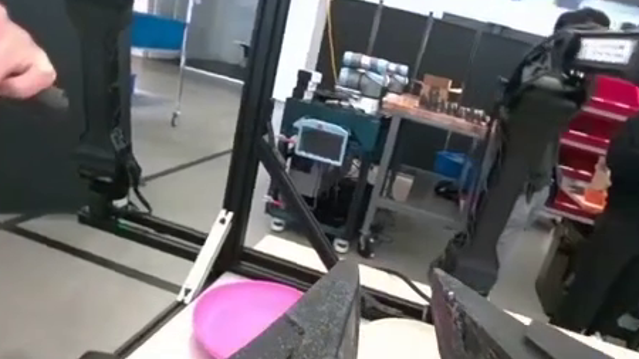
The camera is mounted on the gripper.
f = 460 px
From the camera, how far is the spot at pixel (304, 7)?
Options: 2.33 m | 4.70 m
4.70 m
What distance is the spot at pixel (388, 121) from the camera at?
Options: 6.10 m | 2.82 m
2.82 m
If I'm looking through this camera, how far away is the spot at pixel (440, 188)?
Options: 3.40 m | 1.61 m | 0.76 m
3.40 m
